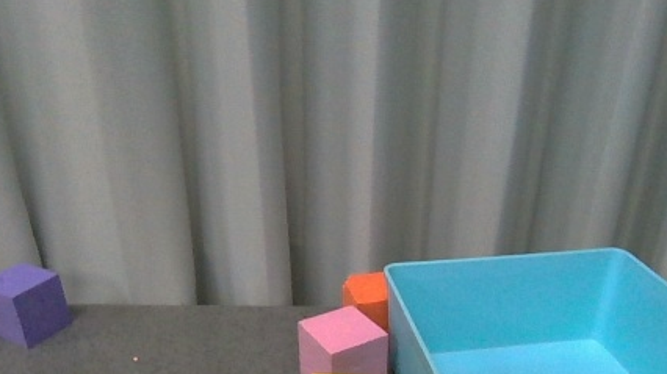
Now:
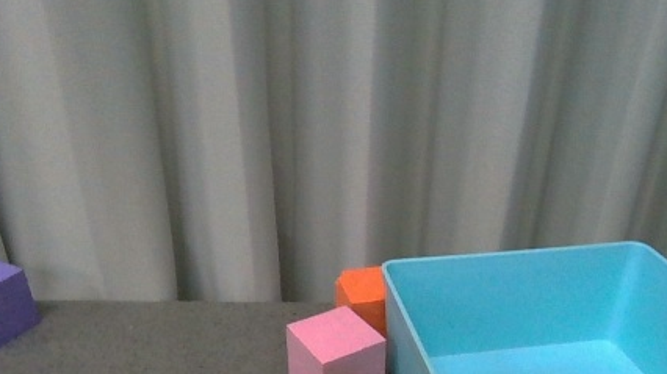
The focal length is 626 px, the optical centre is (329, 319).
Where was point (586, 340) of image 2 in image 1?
[573, 339]
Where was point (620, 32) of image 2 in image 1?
[601, 59]
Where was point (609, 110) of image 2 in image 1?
[593, 129]
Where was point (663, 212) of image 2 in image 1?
[645, 223]
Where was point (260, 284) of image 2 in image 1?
[273, 288]
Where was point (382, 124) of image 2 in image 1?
[386, 142]
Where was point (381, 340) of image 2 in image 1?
[384, 334]
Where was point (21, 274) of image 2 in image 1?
[56, 278]
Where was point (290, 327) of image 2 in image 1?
[301, 324]
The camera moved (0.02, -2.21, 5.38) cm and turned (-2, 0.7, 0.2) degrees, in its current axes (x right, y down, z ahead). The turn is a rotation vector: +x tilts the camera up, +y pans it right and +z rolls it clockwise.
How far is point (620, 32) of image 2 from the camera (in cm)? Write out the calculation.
Match in image 1: (601, 59)
Lens distortion: small
With the camera's turn undone = (601, 59) rotated by (2, -0.7, -0.2) degrees = (595, 33)
Disparity in x = 595 - 620 = -25 px
Pixels from centre = 595 - 329 = 266 px
Depth = (focal length * move right - pixels from centre * move ahead) / disparity = (626 * 0.02 - 266 * 5.38) / (-25) = (12.52 - 1431.08) / (-25) = -1418.56 / (-25) = 56.7 cm
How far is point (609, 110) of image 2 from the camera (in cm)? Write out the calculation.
Match in image 1: (593, 129)
Lens distortion: small
With the camera's turn undone = (593, 129) rotated by (2, -0.7, -0.2) degrees = (586, 105)
Disparity in x = 586 - 609 = -23 px
Pixels from centre = 586 - 329 = 257 px
Depth = (focal length * move right - pixels from centre * move ahead) / disparity = (626 * 0.02 - 257 * 5.38) / (-23) = (12.52 - 1382.66) / (-23) = -1370.14 / (-23) = 59.6 cm
